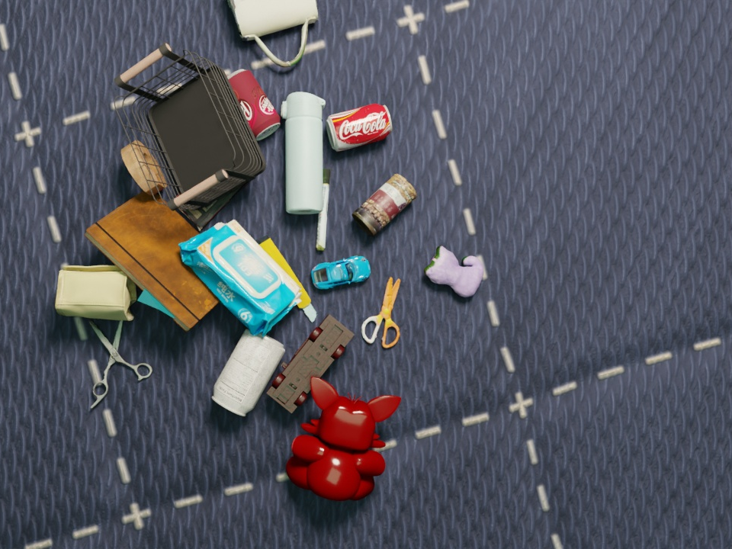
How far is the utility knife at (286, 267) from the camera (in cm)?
123.0
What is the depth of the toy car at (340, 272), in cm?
122.5
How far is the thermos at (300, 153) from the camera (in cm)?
121.6
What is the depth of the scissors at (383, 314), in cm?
123.3
